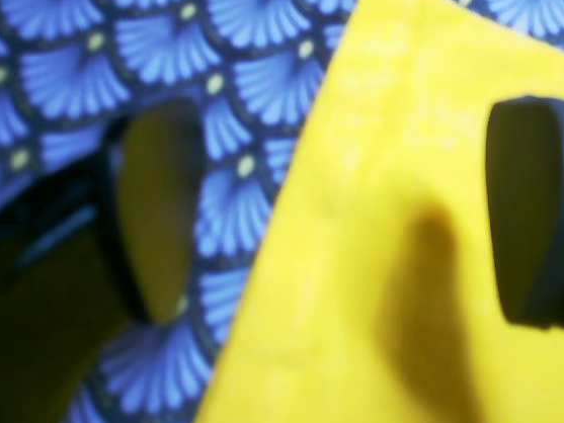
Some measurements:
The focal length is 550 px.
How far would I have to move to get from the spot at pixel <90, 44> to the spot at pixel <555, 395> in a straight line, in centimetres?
16.1 cm
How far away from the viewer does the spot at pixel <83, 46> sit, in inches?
6.7 in
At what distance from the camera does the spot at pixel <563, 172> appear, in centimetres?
7.3 cm
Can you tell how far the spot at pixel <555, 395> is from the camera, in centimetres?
13.3 cm
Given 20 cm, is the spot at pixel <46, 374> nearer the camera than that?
yes
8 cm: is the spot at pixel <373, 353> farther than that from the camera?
yes
